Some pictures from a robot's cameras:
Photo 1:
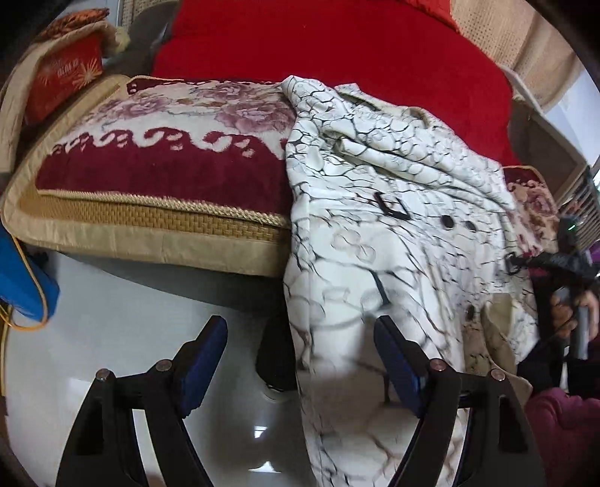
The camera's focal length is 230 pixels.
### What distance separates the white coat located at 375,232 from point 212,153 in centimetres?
The white coat located at 375,232 and point 212,153 are 21.7cm apart.

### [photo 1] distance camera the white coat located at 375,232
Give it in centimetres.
The z-distance from the camera to the white coat located at 375,232 is 14.4cm.

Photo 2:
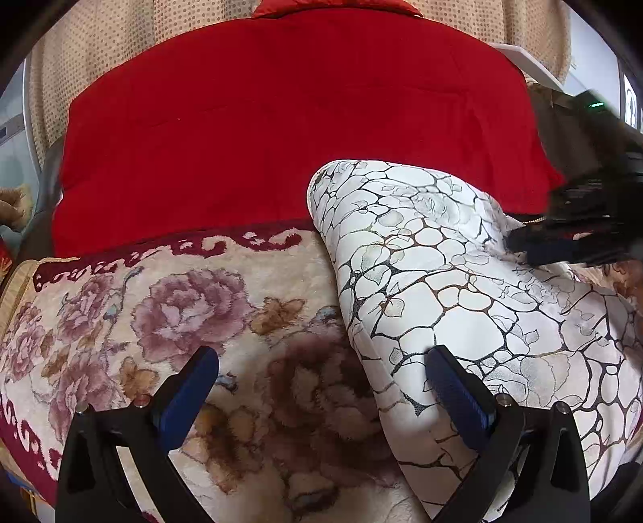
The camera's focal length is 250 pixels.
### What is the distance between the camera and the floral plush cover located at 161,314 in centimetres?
From where the picture was taken, the floral plush cover located at 161,314 is about 21.7cm away.

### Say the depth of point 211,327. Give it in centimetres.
Point 211,327 is at a depth of 21.2cm.

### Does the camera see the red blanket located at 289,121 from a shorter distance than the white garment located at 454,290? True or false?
false

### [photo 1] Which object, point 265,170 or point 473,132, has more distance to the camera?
Between point 265,170 and point 473,132, the one lying at greater depth is point 473,132.

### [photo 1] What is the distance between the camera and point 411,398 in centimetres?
The camera depth at point 411,398 is 6.4cm.

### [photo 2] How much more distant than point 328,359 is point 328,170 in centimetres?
From the viewpoint, point 328,170 is farther than point 328,359 by approximately 6.4cm.

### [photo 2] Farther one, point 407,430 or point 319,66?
As for point 407,430 and point 319,66, the farther away is point 319,66.

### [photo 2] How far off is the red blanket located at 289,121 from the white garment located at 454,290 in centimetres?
The vector from the white garment located at 454,290 to the red blanket located at 289,121 has a length of 38.1cm.

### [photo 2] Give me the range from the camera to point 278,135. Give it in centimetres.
The picture puts point 278,135 at a depth of 36.1cm.

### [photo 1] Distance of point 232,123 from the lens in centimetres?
The distance from the camera to point 232,123 is 28.0cm.

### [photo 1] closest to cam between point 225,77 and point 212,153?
In the comparison between point 225,77 and point 212,153, the closer to the camera is point 212,153.

